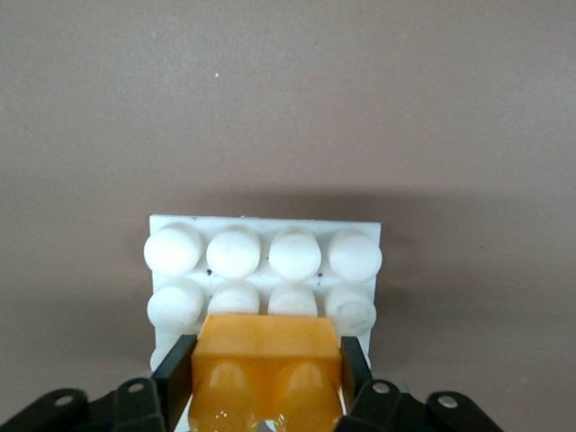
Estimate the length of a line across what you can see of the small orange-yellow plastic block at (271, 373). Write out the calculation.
Physical size ≈ 5.9 cm
Opposite edges: (193, 373), (339, 373)
Apparent size = 339 - 193 = 146 px
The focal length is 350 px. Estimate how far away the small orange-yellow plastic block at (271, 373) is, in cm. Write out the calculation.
Depth = focal length × physical size / apparent size = 350 × 5.9 / 146 = 14.1 cm
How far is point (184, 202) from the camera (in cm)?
19.4
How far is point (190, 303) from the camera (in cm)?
18.2
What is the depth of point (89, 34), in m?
0.175
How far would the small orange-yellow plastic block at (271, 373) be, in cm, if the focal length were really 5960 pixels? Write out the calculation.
Depth = focal length × physical size / apparent size = 5960 × 5.9 / 146 = 240.8 cm
